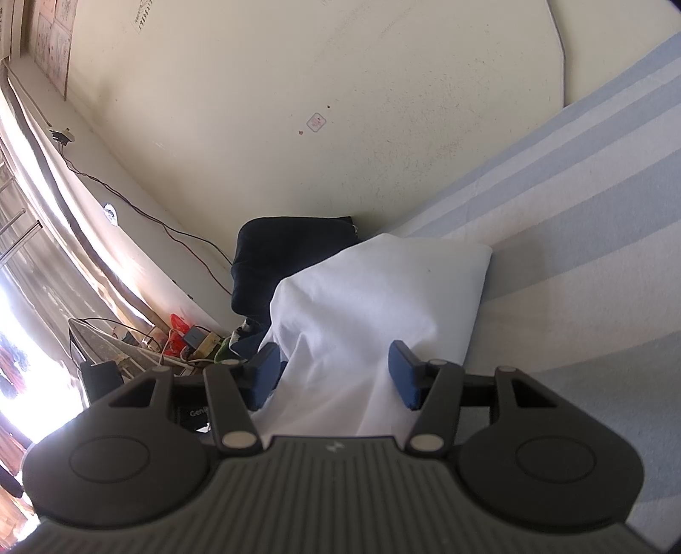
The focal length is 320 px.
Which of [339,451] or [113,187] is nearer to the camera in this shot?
[339,451]

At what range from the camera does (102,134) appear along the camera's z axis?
0.72 metres

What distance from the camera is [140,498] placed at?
0.04 m

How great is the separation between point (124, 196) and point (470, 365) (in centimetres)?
98.4

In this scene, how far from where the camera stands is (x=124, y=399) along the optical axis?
0.07 m

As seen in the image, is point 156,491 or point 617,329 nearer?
point 156,491

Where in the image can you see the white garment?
(375, 298)

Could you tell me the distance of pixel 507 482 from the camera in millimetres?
43

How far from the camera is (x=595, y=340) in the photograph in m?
0.12

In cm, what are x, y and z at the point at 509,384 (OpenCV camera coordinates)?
(4.7, 2.8, 8.0)

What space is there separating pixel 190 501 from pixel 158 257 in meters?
0.91

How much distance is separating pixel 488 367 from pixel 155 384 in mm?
171

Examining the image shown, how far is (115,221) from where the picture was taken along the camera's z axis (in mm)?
729

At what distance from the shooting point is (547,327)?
15.6 cm

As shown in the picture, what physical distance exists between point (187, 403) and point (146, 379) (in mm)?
15

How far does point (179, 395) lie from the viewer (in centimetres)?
8.3

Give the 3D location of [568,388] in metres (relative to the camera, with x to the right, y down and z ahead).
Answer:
(0.102, 0.047, 0.114)

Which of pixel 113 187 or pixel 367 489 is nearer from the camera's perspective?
pixel 367 489
